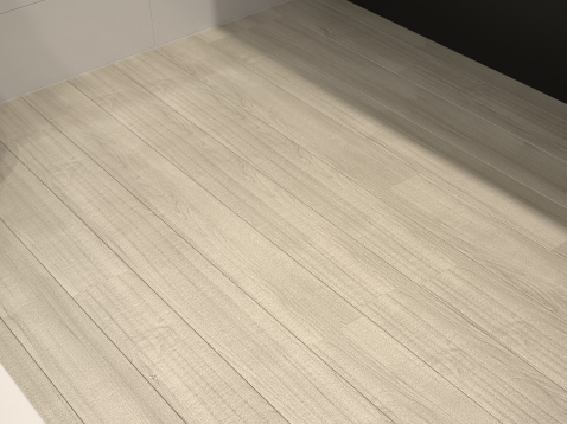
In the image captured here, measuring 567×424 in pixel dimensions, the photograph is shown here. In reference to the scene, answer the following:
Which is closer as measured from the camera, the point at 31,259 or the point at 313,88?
the point at 31,259

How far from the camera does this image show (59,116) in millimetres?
3123

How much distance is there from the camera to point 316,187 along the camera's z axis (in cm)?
275

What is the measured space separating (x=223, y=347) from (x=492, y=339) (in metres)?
0.57

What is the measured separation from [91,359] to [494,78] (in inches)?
61.8

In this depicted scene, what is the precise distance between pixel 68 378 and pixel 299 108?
120 cm

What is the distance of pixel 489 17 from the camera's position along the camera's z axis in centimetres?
316

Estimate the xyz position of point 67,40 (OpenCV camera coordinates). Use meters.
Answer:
(-0.68, -0.53, 3.24)

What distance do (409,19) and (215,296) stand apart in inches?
57.3

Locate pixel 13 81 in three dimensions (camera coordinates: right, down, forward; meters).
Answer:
(-0.83, -0.40, 3.19)

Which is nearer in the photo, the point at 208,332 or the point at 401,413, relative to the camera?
the point at 401,413

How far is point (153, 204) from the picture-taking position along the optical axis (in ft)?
8.95

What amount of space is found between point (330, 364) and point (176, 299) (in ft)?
1.35

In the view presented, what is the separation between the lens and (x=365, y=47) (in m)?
3.39

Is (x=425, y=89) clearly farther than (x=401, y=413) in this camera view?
Yes

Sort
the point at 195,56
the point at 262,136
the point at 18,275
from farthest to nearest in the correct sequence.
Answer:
the point at 195,56 > the point at 262,136 > the point at 18,275

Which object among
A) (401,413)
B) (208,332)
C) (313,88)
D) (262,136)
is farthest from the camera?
(313,88)

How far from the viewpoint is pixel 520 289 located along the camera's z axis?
2.39 metres

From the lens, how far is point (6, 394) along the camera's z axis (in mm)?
1235

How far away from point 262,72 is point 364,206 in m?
0.79

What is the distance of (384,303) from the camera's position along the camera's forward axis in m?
2.37

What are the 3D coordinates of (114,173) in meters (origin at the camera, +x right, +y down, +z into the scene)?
(-0.46, -0.11, 2.85)

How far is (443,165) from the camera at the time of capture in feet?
9.23
